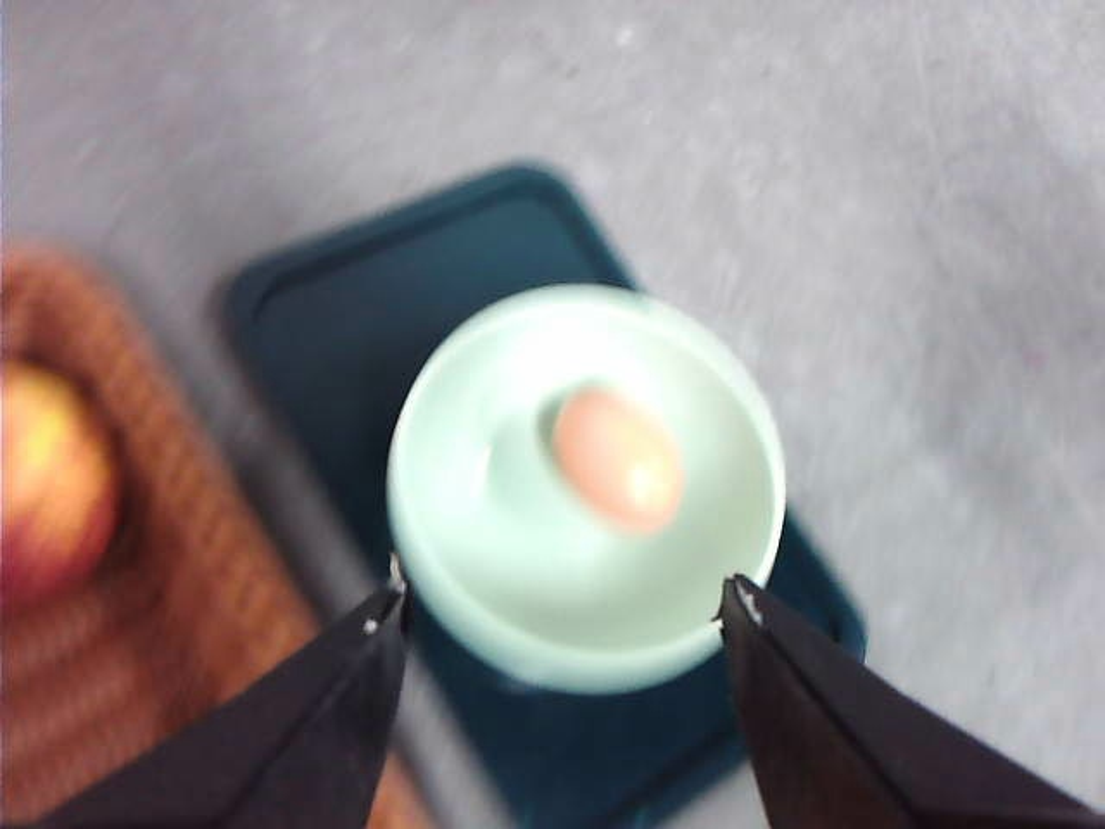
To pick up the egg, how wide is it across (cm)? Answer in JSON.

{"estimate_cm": 4.3}

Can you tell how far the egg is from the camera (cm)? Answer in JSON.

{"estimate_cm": 32.2}

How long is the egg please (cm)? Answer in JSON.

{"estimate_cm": 6.4}

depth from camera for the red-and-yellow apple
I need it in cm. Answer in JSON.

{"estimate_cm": 22.5}

